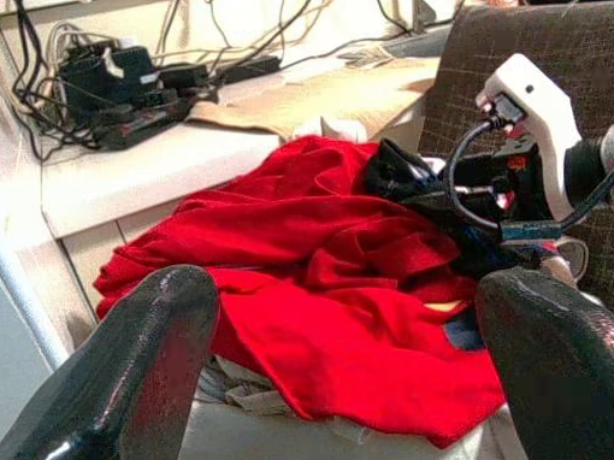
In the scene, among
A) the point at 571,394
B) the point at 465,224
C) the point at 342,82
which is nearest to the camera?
the point at 571,394

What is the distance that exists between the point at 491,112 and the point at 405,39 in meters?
0.814

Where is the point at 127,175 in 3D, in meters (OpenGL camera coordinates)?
(-0.210, 0.062, -0.562)

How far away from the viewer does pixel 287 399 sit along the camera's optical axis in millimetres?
248

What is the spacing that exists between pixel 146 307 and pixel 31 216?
413 millimetres

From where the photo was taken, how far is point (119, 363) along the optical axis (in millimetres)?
63

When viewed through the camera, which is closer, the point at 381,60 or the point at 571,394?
the point at 571,394

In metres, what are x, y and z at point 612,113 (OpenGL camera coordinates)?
(0.290, 0.110, -0.455)

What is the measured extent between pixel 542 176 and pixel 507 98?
0.187ft

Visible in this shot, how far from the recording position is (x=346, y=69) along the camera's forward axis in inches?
36.80

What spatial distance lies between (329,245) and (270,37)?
2.592ft

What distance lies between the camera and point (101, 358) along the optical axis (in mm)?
63

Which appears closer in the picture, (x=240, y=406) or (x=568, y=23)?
(x=240, y=406)

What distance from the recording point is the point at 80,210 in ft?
1.683

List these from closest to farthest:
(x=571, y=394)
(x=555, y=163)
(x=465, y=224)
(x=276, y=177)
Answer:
1. (x=571, y=394)
2. (x=555, y=163)
3. (x=465, y=224)
4. (x=276, y=177)

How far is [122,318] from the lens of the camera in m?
0.071

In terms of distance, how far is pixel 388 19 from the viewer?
3.632 ft

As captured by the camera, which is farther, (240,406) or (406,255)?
(406,255)

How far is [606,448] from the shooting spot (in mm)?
62

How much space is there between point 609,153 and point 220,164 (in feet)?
1.324

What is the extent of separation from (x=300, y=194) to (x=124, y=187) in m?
0.224

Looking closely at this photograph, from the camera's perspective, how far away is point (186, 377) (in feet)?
0.271

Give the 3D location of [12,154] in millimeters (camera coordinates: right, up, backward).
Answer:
(-275, 70, -447)
